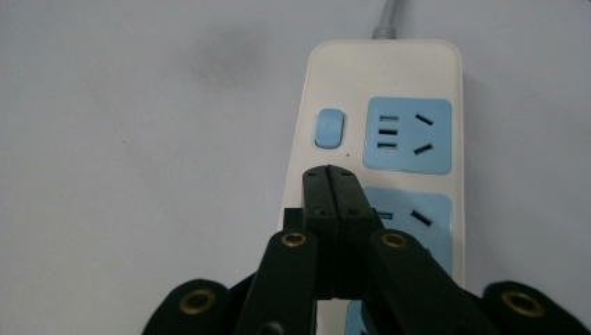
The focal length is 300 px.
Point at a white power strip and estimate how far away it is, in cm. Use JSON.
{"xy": [389, 105], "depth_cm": 13.2}
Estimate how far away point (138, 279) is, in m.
0.156
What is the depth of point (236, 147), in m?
0.172
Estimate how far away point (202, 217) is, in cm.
16.1
